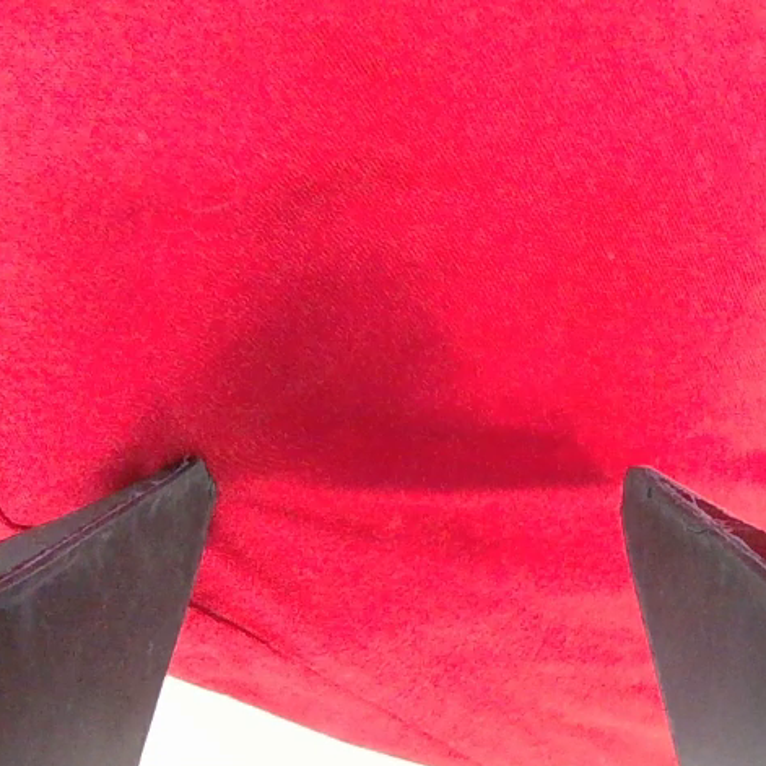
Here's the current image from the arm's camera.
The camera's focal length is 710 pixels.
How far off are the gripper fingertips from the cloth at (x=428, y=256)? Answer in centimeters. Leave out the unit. 4.9
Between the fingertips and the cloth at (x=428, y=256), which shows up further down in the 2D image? the fingertips
